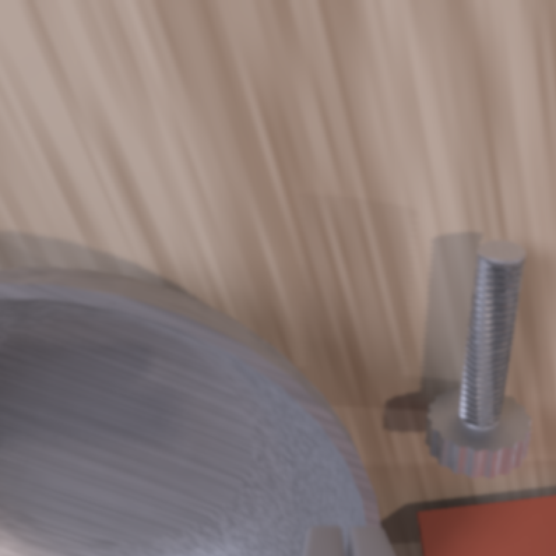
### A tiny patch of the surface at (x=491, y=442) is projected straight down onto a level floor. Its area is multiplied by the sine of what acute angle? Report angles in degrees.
0

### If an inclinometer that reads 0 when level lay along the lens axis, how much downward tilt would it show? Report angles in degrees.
60

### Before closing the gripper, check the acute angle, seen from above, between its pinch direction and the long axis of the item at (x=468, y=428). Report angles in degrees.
87

